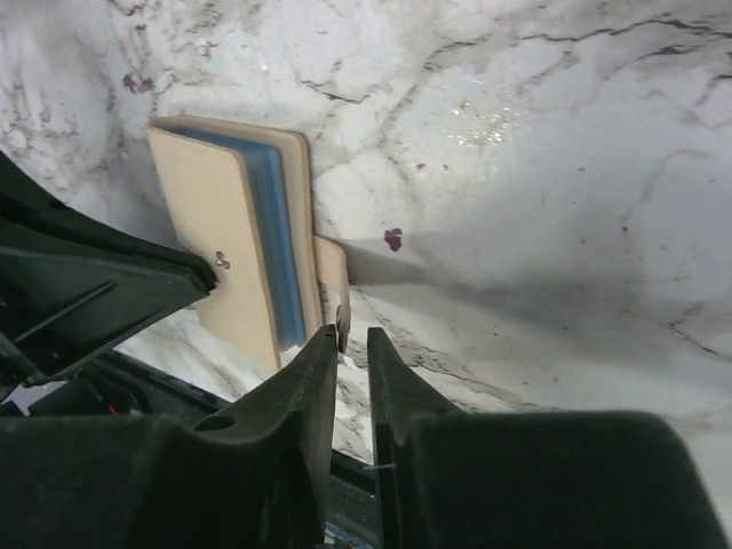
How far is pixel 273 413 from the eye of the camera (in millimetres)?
79

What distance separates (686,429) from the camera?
5.23 inches

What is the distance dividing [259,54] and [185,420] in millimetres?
337

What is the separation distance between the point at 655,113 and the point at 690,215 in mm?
26

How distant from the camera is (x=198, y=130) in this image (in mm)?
187

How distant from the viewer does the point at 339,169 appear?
16.2cm

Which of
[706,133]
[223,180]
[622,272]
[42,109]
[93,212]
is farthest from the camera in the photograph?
[93,212]

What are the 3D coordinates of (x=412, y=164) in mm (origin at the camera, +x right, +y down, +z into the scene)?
(14, -37, 144)

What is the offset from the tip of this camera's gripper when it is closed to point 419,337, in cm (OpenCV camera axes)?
(2.6, 0.5, 3.1)

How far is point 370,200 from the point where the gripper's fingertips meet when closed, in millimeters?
49

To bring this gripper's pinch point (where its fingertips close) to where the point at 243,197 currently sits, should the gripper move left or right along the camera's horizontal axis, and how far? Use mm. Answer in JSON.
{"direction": "left", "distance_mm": 39}

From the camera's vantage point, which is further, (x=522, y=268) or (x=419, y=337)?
(x=419, y=337)

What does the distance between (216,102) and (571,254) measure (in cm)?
14.7

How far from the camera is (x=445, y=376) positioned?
18.2 centimetres

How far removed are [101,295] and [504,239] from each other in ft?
0.542

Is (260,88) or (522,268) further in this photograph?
(260,88)

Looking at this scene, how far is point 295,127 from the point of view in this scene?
0.540 feet

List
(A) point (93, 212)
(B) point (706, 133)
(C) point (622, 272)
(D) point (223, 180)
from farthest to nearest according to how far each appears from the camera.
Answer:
(A) point (93, 212)
(D) point (223, 180)
(C) point (622, 272)
(B) point (706, 133)

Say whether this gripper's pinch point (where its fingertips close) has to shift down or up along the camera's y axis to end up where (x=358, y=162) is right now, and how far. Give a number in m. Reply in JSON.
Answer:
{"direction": "up", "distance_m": 0.059}

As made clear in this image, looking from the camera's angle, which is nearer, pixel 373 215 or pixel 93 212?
pixel 373 215

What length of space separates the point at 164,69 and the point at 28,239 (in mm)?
90

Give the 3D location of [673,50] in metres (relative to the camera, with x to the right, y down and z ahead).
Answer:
(0.065, -0.049, 0.095)

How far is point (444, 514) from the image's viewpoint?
0.029 meters

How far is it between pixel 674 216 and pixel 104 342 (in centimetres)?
21.6

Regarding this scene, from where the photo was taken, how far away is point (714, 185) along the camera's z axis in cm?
10.2

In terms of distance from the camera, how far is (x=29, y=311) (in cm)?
18.7

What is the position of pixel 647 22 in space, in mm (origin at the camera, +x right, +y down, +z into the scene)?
(60, -55, 95)
